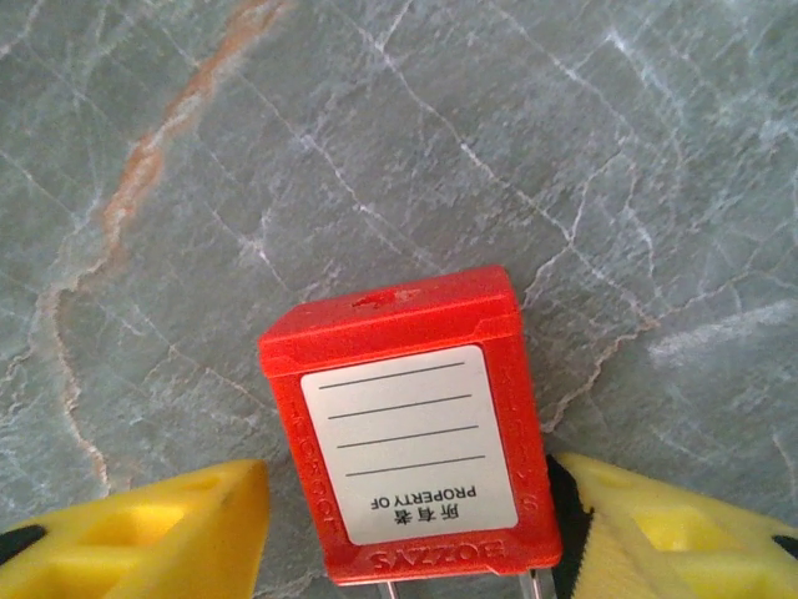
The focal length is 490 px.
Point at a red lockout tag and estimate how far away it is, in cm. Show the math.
Location: (403, 383)
Edges: (295, 462), (535, 413)
Size in pixels = sqrt((535 - 295)**2 + (462 - 413)**2) = 245 px
Physical size ~ 3.7 cm
Depth = focal length * physical size / size in pixels = 490 * 3.7 / 245 = 7.4 cm
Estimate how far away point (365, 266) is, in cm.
8.7
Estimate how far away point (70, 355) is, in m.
0.101
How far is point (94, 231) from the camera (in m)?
0.093
